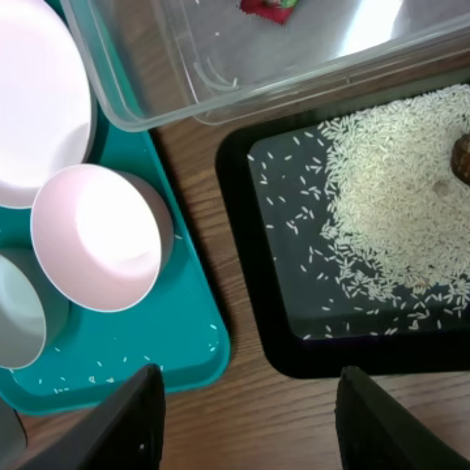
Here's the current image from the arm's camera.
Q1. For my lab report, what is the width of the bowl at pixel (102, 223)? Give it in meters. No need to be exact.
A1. I'd estimate 0.11 meters.

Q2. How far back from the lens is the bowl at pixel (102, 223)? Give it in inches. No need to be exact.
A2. 14 inches.

